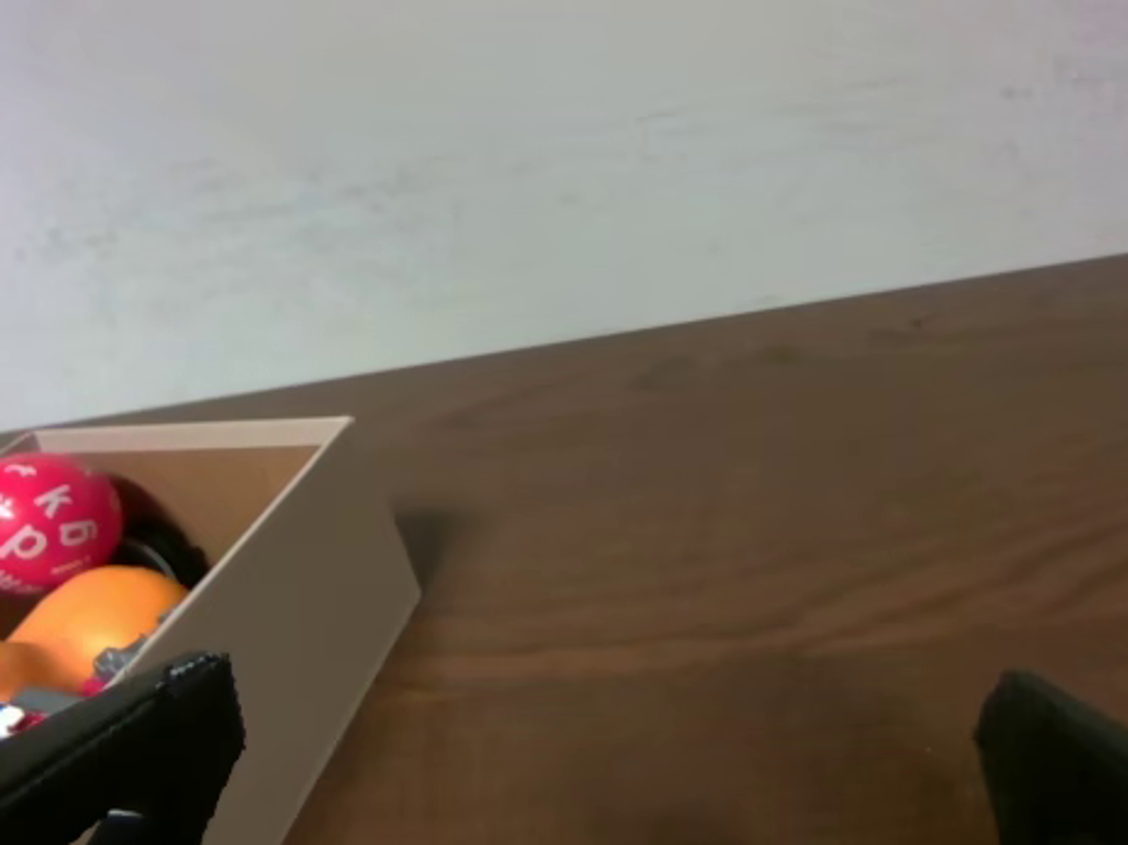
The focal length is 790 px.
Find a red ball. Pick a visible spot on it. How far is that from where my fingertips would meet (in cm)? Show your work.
Where the fingertips would meet: pixel (600, 725), depth ≈ 9.5 cm
Red ball: pixel (37, 507), depth ≈ 33.8 cm
Forward = object depth − fingertip depth = 33.8 − 9.5 = 24.3 cm
Right of the fingertips ≈ -24.4 cm
Down from the fingertips ≈ -0.3 cm
Straight-line distance = √(forward² + right² + down²) = √(24.3² + (-24.4)² + (-0.3)²) = 34.4 cm
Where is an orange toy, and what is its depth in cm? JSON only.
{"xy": [103, 610], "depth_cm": 32.3}
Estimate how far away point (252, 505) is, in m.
0.37
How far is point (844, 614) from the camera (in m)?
0.33
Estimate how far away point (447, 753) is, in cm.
30.4
